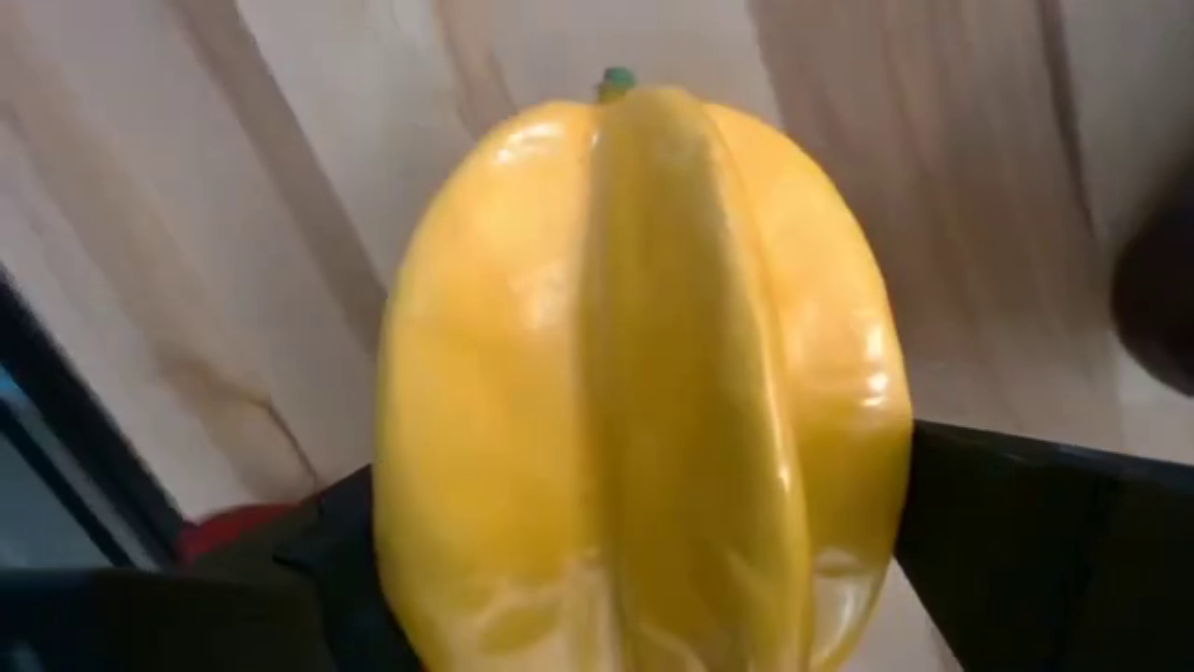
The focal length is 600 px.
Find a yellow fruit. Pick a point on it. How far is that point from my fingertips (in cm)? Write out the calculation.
Where the fingertips would meet: at (667, 441), depth ≈ 10.9 cm
Yellow fruit: at (640, 469), depth ≈ 7.5 cm
Forward = object depth − fingertip depth = 7.5 − 10.9 = -3.4 cm
Right of the fingertips ≈ -0.7 cm
Down from the fingertips ≈ -0.2 cm
Straight-line distance = √(forward² + right² + down²) = √((-3.4)² + (-0.7)² + (-0.2)²) = 3.5 cm
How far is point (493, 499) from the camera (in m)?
0.07
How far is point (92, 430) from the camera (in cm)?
16.4
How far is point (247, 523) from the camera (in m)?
0.16
